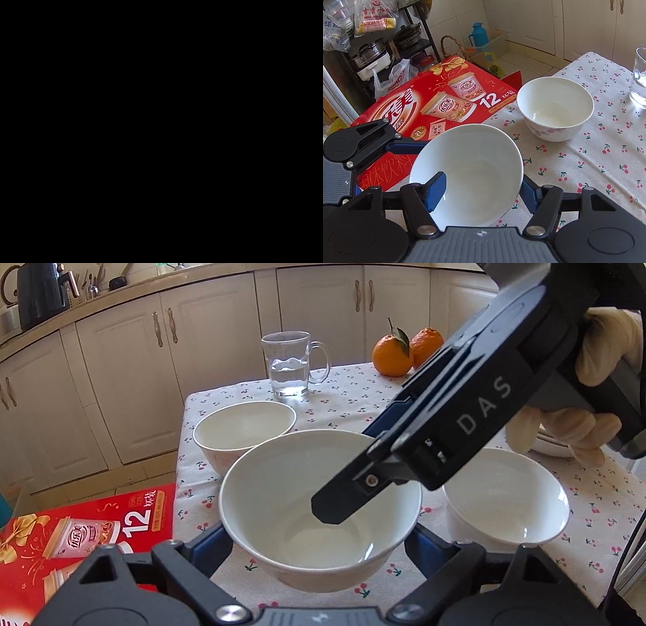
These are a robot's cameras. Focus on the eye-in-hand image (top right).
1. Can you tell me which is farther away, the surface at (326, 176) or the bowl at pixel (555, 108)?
bowl at pixel (555, 108)
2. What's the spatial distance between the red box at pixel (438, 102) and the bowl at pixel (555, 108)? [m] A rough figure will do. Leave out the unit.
0.27
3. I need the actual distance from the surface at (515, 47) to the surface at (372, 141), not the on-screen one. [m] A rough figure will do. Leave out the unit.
1.62
